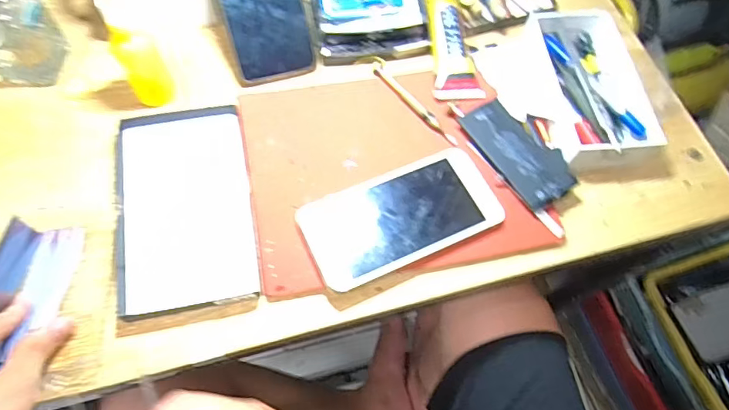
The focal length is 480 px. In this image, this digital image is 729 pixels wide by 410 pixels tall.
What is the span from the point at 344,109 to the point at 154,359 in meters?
0.262

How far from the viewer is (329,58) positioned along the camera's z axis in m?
0.478

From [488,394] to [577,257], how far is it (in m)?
0.150

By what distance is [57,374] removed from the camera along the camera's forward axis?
1.109 feet

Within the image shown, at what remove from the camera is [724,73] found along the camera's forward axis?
1028mm

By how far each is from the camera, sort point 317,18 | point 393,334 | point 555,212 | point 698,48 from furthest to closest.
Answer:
point 698,48 → point 393,334 → point 317,18 → point 555,212

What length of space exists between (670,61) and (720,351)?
585mm

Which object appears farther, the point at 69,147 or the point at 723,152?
the point at 723,152

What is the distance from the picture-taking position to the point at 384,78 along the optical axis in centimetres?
45.9

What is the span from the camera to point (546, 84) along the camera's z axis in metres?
0.444

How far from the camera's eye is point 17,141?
423 mm

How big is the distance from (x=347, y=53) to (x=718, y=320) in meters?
0.810

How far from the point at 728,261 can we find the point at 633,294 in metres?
0.158

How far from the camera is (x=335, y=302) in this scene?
371 mm

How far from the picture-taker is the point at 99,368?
1.137 feet

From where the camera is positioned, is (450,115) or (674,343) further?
(674,343)

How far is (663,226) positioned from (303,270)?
31.1cm

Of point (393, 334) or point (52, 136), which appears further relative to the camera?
point (393, 334)

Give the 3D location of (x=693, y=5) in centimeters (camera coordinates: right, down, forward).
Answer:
(58.4, -35.4, 85.3)

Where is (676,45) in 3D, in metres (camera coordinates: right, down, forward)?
(0.634, -0.325, 0.977)

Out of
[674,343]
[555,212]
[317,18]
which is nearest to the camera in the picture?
[555,212]

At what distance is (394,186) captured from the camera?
1.326ft

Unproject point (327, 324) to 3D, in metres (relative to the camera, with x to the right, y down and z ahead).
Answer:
(-0.028, 0.091, 0.367)
